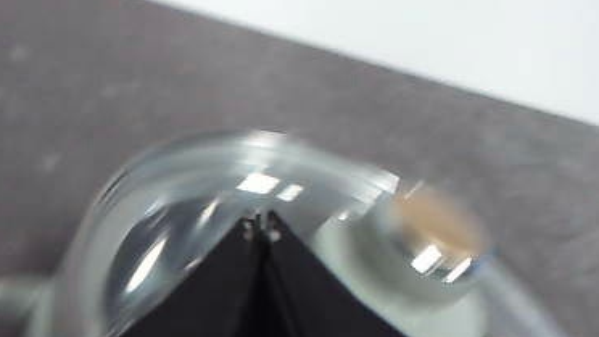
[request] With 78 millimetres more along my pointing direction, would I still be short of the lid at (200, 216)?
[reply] yes
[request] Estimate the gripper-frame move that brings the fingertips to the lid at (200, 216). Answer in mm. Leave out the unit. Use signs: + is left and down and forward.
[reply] 28, 107, 188
